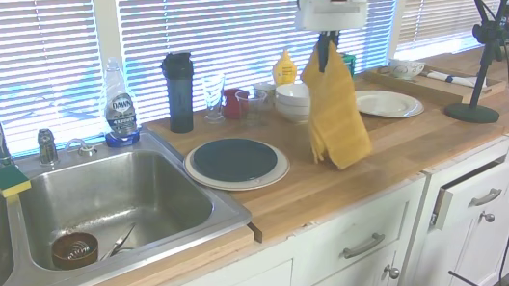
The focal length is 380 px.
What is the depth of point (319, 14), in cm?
87.6
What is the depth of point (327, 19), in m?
0.889
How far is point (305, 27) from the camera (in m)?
0.871
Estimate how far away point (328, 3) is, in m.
0.876
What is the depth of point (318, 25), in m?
0.884
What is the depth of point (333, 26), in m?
0.902
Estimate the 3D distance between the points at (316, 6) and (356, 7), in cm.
11.9
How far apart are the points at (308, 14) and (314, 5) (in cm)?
2.6
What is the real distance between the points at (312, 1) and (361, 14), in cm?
15.3
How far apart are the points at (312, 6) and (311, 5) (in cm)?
0.4
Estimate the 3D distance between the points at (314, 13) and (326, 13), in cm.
3.4
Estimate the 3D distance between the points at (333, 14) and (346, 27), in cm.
5.5
